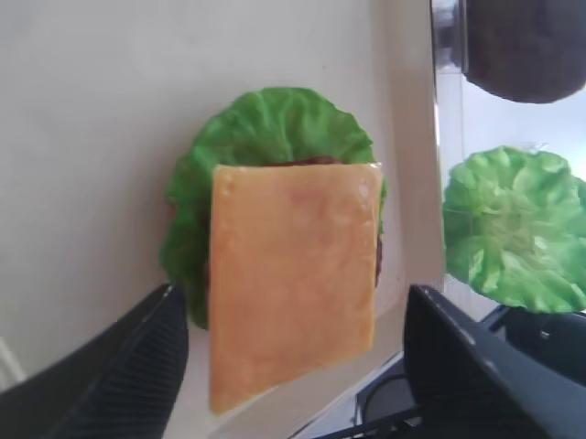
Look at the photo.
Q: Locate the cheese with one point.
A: x=293, y=275
